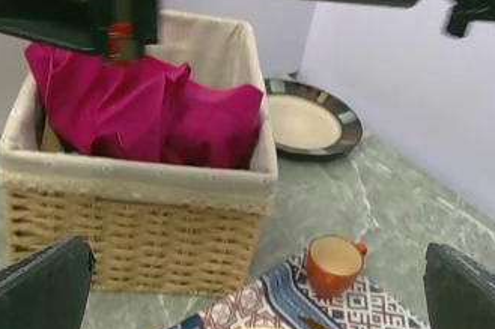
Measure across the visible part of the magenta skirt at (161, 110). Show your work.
True size ≈ 23.0 cm
Endpoints: (37, 96), (260, 122)
Apparent size = √((260 - 37)² + (122 - 96)²) = 225 px
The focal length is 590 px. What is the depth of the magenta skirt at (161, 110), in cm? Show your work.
Depth = focal length · true size / apparent size = 590 · 23.0 / 225 = 60.3 cm
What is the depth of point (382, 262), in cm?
77.0
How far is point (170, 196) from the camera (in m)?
0.552
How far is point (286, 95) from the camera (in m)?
1.033
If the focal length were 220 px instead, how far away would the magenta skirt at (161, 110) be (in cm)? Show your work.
Depth = focal length · true size / apparent size = 220 · 23.0 / 225 = 22.5 cm
